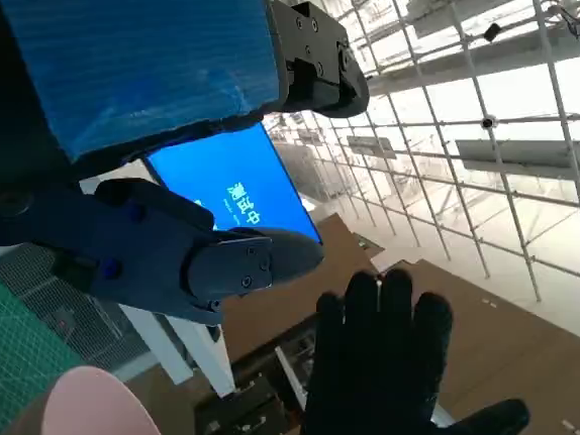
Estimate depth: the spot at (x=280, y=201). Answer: 1.32 meters.
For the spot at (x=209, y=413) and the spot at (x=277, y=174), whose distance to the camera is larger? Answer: The spot at (x=209, y=413).
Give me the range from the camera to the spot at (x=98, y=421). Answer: 0.31 meters.
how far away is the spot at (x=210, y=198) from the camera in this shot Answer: 1.21 meters.
